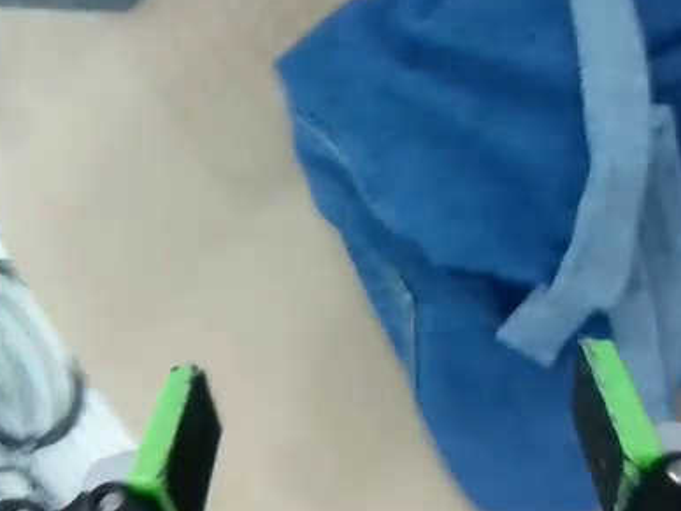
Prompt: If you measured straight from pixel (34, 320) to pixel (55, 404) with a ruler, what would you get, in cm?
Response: I'd say 9.4 cm.

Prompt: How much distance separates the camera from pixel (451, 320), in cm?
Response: I'd estimate 26.4 cm.

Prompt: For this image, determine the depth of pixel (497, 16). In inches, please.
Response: Depth: 7.9 in.

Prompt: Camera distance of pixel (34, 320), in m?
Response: Its depth is about 0.620 m.

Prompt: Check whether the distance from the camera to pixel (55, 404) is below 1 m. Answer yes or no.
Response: Yes

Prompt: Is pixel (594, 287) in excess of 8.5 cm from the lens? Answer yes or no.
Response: Yes

